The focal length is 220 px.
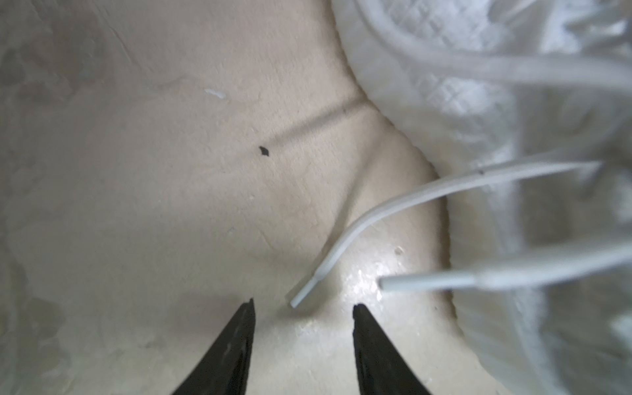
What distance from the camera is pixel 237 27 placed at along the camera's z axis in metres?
0.101

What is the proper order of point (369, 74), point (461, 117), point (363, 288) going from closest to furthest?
point (461, 117), point (369, 74), point (363, 288)

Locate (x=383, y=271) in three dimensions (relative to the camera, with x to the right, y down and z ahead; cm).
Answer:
(4.1, 3.8, 11.3)

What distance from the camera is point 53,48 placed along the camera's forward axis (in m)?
0.098

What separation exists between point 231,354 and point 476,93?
0.356 ft

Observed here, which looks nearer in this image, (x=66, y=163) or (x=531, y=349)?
(x=531, y=349)

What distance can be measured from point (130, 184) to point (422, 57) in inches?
5.14

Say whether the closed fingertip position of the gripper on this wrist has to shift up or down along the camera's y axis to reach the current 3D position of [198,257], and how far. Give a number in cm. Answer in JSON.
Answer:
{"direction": "up", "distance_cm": 2.0}

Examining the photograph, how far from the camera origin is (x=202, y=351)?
11.0cm

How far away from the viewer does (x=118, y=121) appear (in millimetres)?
101

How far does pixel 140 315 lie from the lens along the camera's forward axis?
10.8cm

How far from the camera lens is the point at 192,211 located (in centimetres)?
10.6

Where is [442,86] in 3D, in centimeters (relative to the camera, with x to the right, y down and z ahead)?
(4.6, -3.3, 7.3)

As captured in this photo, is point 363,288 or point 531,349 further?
point 363,288

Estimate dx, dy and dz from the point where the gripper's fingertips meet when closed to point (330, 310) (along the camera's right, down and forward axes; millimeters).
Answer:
(15, 6, 18)

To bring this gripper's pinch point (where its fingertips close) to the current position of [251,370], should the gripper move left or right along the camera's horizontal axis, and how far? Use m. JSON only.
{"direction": "left", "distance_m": 0.025}

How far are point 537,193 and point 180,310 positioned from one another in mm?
149

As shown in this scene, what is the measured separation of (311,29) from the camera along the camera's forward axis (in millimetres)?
103

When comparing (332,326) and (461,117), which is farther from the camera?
(332,326)

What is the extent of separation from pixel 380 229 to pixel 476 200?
43mm

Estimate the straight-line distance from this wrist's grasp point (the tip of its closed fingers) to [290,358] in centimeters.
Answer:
3.6

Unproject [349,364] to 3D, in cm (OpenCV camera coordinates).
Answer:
(2.4, 8.5, 11.5)

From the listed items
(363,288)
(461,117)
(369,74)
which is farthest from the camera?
(363,288)

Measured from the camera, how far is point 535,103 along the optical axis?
6.5 centimetres

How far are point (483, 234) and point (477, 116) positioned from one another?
0.039 m

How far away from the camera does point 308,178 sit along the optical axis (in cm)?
10.7

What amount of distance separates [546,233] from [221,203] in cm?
12.0
